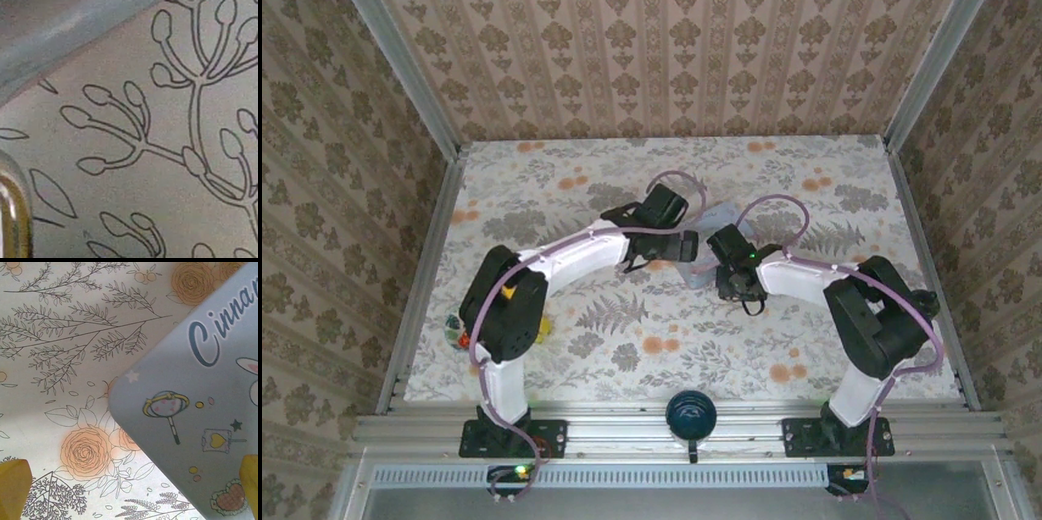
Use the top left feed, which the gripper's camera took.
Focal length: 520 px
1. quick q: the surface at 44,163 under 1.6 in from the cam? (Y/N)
N.
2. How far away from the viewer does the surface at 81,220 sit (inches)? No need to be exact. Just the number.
4
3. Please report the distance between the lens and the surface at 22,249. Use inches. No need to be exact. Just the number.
3
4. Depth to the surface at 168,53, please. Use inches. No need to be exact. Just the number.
4
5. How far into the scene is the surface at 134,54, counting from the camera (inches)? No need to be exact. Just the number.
4
